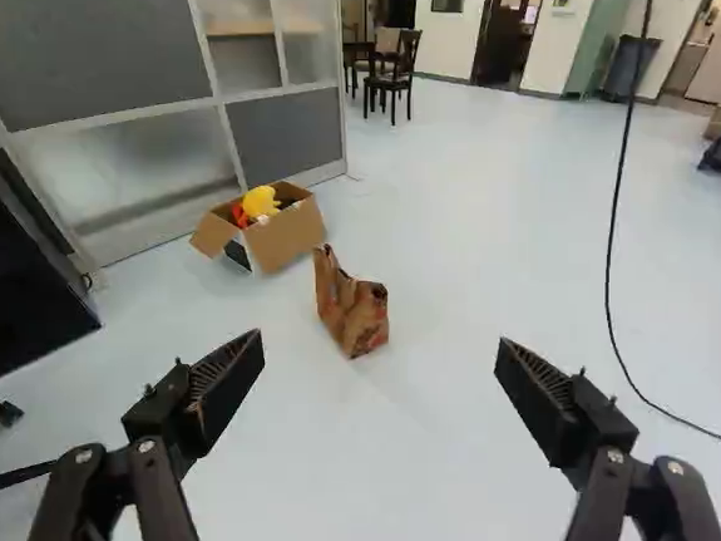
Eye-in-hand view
Given 10ft, is the pale floor @ (468, 275) nearer the camera than that? It may not be in the frame, in which case answer NOT_FOUND.
yes
Roughly how far is the surface at (162, 475) from the surface at (701, 112) in the actual scene? Round it. Reply in plain English.
The distance separating the surface at (162, 475) and the surface at (701, 112) is roughly 23ft.
Any grey partition in view?
yes
Tell me how far into the scene the surface at (668, 42) sits, measured from the camera. Round it. Reply in plain English.
Looking through the camera, the surface at (668, 42) is about 13ft away.
